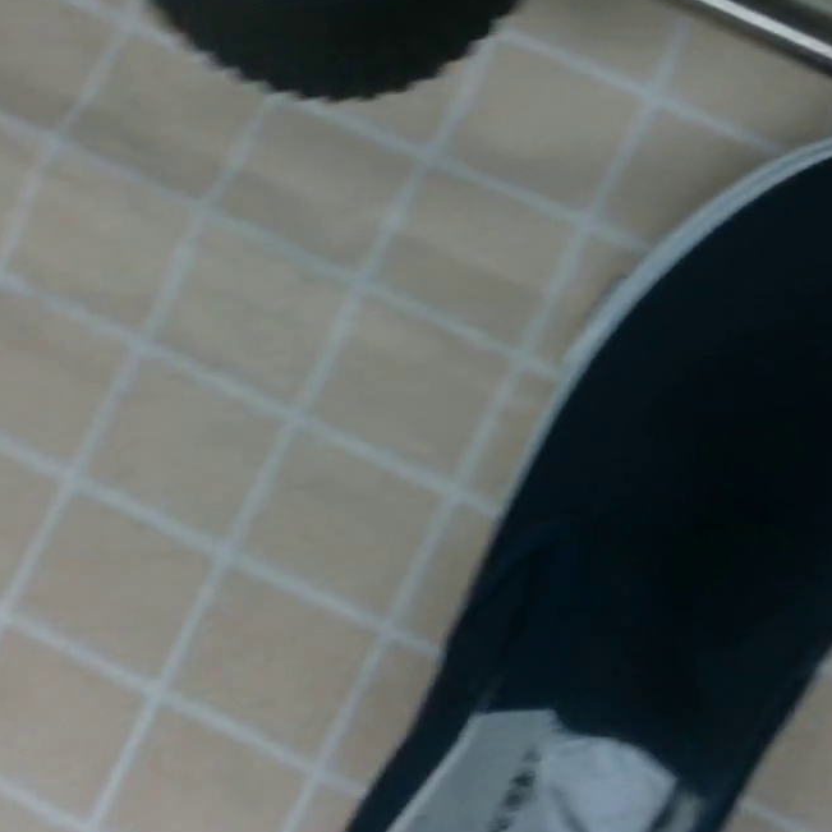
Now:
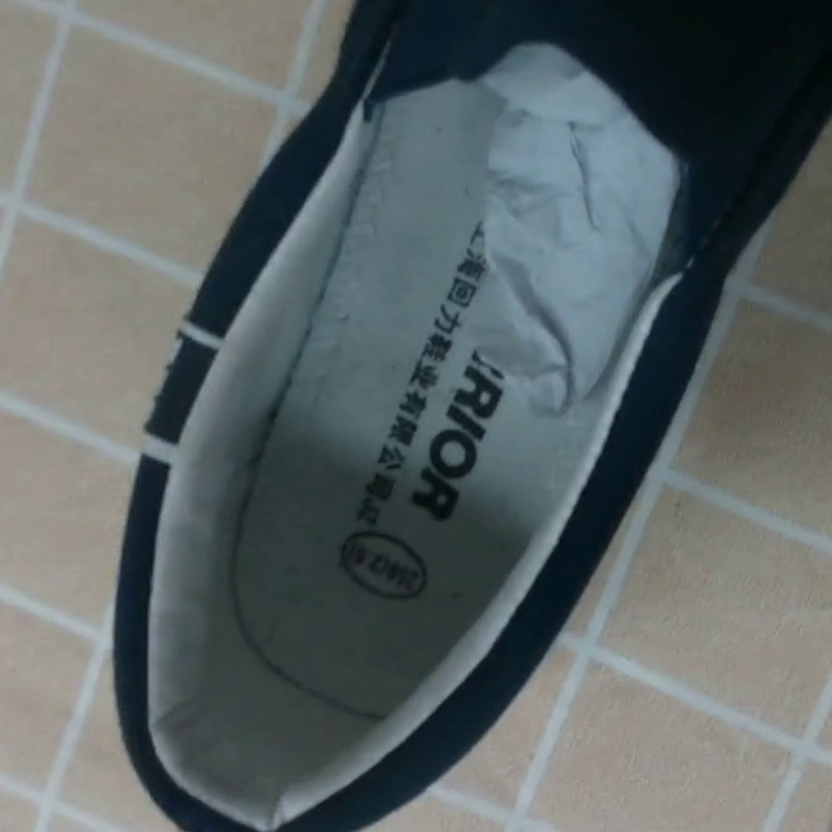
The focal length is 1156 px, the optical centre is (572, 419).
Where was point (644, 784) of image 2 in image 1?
out of view
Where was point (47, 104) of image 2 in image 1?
[197, 615]
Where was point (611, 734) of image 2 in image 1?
out of view
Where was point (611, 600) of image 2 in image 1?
out of view
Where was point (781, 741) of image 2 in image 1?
out of view
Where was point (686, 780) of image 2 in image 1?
out of view
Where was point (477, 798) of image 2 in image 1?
out of view
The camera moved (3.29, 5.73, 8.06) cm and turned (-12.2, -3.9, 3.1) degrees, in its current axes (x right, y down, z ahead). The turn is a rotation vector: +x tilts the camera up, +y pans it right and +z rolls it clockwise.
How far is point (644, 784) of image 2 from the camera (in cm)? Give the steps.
In image 1: out of view, so can't triangulate
Depth ≈ 24.6 cm
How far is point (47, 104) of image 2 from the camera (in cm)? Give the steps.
In image 1: (197, 615)
Lens distortion: small
With the camera's turn undone = (197, 615) rotated by (12.2, 3.9, -3.1) degrees = (291, 383)
Parallax in y = 383 - 104 = 279 px
Pixels from centre = 383 - 419 = -36 px
Depth = (focal length * move down - pixels from centre * move ahead) / parallax = (1156 * 5.73 - (-36) * 8.06) / 279 = (6623.88 - (-290.16)) / 279 = 6914.04 / 279 = 24.8 cm
